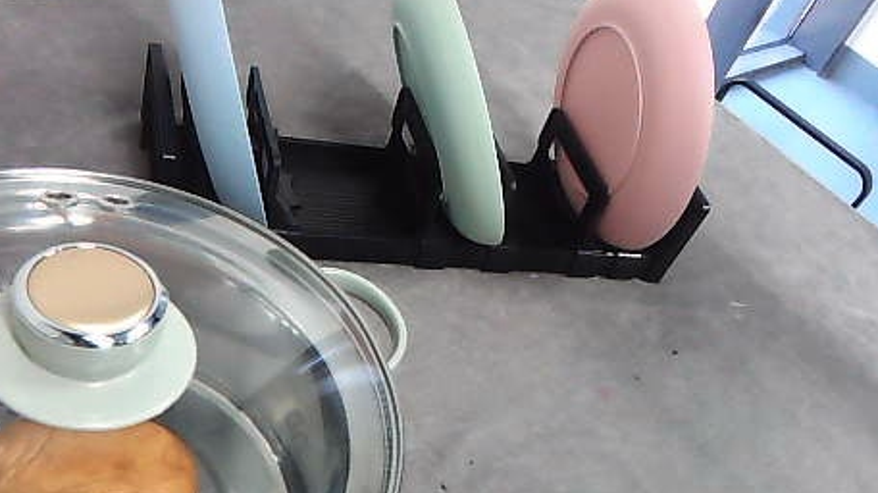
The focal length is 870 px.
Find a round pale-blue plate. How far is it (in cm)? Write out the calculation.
Pixel: (208, 51)
Edges: (181, 76), (236, 65)
Size in pixels = sqrt((236 - 181)^2 + (76 - 65)^2) = 56 px
Actual size ≈ 3.0 cm
Distance from the camera = focal length * actual size / size in pixels = 870 * 3.0 / 56 = 46.6 cm
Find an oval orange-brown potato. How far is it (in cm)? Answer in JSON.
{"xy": [79, 490], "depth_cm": 34.4}
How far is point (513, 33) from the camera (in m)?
0.94
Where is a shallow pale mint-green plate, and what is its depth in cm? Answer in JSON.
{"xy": [447, 89], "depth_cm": 53.9}
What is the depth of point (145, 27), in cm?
73.9
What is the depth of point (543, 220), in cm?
71.5
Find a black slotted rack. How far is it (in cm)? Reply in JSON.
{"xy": [349, 185], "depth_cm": 67.7}
